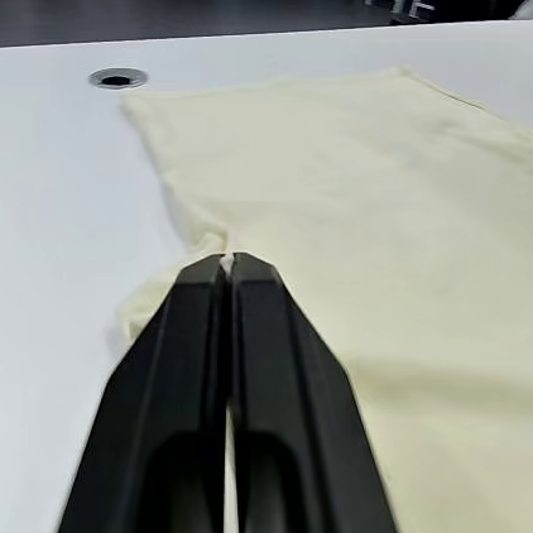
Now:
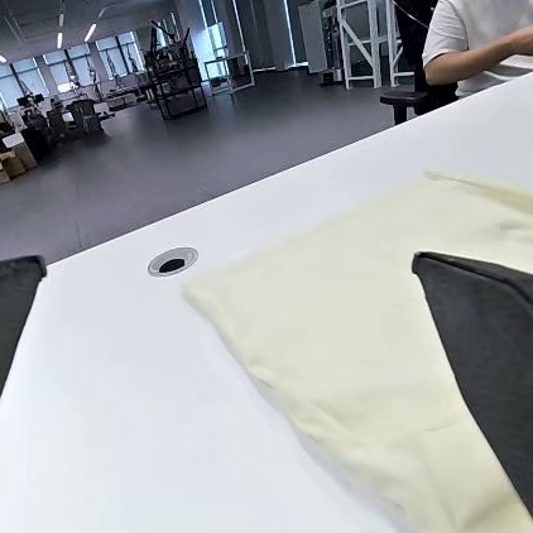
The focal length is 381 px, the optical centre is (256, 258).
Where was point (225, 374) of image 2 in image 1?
[137, 168]
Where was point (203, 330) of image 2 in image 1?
[129, 134]
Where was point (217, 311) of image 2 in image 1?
[149, 124]
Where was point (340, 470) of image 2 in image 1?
hidden
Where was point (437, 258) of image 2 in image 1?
on the gripper
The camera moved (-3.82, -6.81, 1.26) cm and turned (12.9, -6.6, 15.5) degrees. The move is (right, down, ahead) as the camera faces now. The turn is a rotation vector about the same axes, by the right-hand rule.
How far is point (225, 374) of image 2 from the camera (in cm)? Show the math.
In image 1: (137, 168)
Lens distortion: small
Without the rotation = (137, 168) rotated by (-12.9, 6.6, -15.5) degrees = (178, 283)
Parallax in y = 283 - 374 = -91 px
Pixels from centre = 283 - 258 = 25 px
Depth = (focal length × move down - pixels from centre × move ahead) / parallax = (381 × (-6.81) - 25 × 1.26) / (-91) = (-2594.61 - 31.5) / (-91) = -2626.11 / (-91) = 28.9 cm
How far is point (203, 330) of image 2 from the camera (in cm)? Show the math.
In image 1: (129, 134)
Lens distortion: small
Without the rotation = (129, 134) rotated by (-12.9, 6.6, -15.5) degrees = (164, 255)
Parallax in y = 255 - 330 = -75 px
Pixels from centre = 255 - 258 = -3 px
Depth = (focal length × move down - pixels from centre × move ahead) / parallax = (381 × (-6.81) - (-3) × 1.26) / (-75) = (-2594.61 - (-3.78)) / (-75) = -2590.83 / (-75) = 34.5 cm
